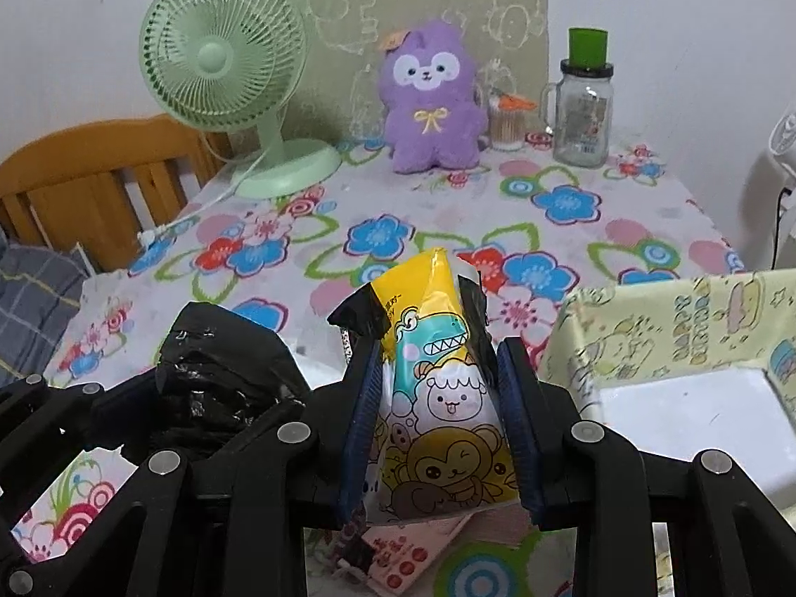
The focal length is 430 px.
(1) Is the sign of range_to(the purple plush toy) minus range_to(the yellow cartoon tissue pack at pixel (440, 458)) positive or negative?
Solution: positive
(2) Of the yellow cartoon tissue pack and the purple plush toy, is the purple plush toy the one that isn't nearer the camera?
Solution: yes
